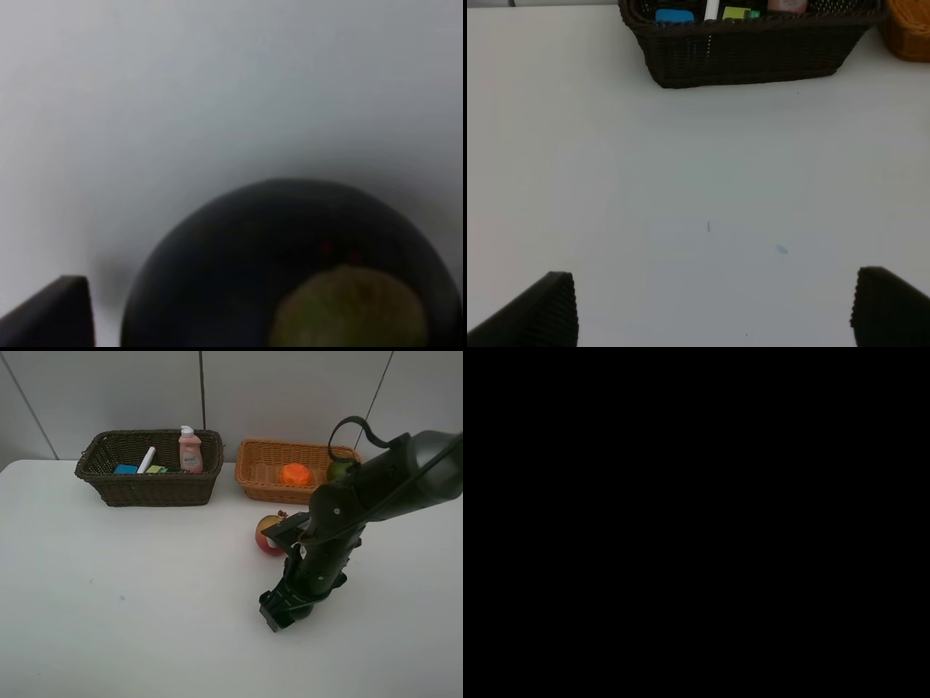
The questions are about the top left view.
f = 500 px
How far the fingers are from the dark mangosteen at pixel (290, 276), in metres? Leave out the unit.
0.033
